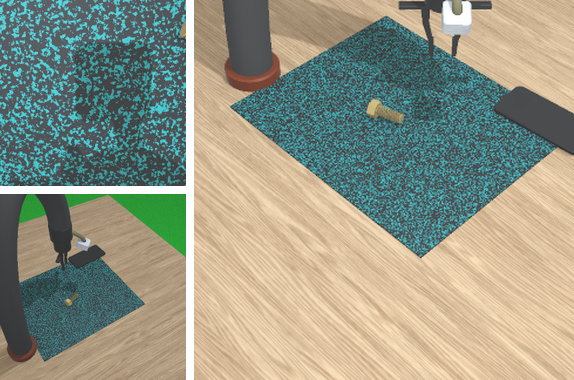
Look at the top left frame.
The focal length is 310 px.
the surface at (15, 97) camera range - 19.5 centimeters
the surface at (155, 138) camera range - 21.0 centimeters
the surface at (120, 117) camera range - 20.4 centimeters
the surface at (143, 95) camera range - 20.2 centimeters
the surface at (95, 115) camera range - 20.3 centimeters
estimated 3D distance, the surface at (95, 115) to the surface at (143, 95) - 3.3 centimeters
